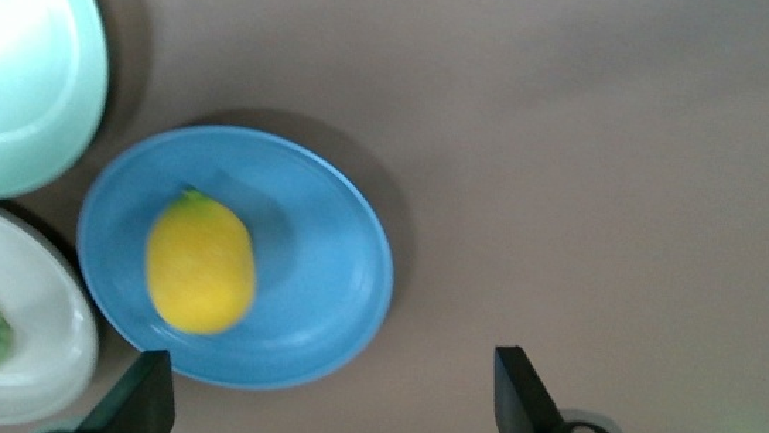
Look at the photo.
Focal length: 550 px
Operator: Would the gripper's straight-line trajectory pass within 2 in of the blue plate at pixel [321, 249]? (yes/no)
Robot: Yes
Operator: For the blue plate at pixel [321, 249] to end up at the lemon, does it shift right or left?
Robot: Left
